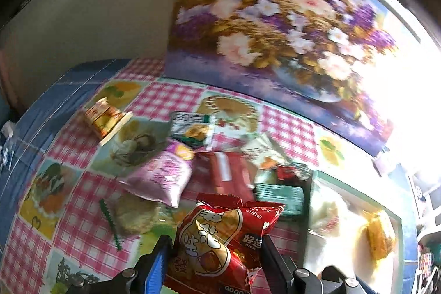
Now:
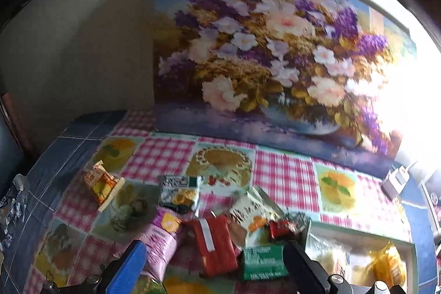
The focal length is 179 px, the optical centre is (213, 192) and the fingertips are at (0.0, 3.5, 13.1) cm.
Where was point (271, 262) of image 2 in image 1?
[284, 200]
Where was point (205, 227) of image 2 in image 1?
[222, 159]
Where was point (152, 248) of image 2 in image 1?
[167, 172]
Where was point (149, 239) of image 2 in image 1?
[164, 164]
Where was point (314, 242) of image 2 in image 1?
[318, 189]
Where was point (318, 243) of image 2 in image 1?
[322, 191]
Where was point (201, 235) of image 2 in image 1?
[217, 166]
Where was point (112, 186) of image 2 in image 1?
[117, 119]
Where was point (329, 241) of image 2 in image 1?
[332, 190]
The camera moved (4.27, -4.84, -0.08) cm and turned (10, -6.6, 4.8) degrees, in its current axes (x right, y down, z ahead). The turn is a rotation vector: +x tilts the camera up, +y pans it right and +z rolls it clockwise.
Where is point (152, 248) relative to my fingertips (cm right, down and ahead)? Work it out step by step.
In image 1: (167, 172)
Lens distortion: too large to triangulate
Depth by eye ~ 18.7 cm
Right of the camera ~ -6.9 cm
Down from the camera ~ 6.3 cm
From the fingertips = (right, down, depth) - fingertips = (-6.9, 6.3, 18.7) - (0.0, 3.5, 13.1) = (-6.9, 2.8, 5.6) cm
Would closing now pinch that exact spot? no
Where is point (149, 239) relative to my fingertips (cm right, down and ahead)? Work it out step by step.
In image 1: (164, 164)
Lens distortion: too large to triangulate
Depth by eye ~ 19.4 cm
Right of the camera ~ -7.4 cm
Down from the camera ~ 5.4 cm
From the fingertips = (right, down, depth) - fingertips = (-7.4, 5.4, 19.4) - (0.0, 3.5, 13.1) = (-7.4, 1.9, 6.3) cm
Would closing now pinch that exact spot? no
